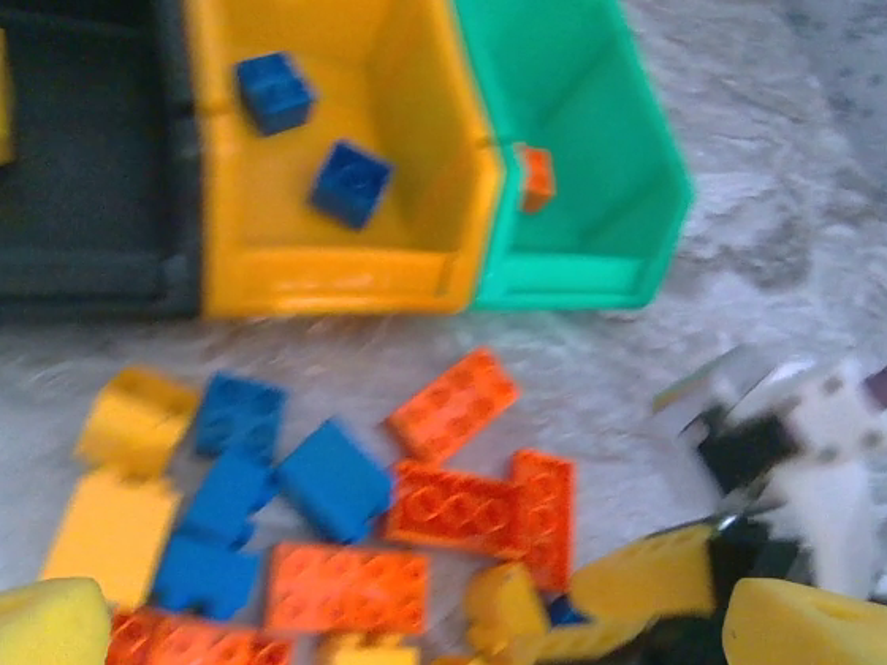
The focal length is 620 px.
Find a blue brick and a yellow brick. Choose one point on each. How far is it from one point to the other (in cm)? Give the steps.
Blue brick: pixel (352, 181), depth ≈ 30.8 cm
Yellow brick: pixel (116, 526), depth ≈ 20.6 cm
Offset across the image ≈ 16.3 cm
Depth offset = 30.8 - 20.6 = 10.2 cm
Distance = √(offset across the image² + depth offset²) = √(16.3² + 10.2²) = 19.2 cm
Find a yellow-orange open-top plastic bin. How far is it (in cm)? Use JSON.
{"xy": [384, 64], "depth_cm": 33.5}
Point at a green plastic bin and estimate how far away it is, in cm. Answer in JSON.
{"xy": [566, 91], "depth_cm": 38.3}
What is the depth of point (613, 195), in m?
0.356
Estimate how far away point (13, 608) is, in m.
0.078
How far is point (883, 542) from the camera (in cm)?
40.2
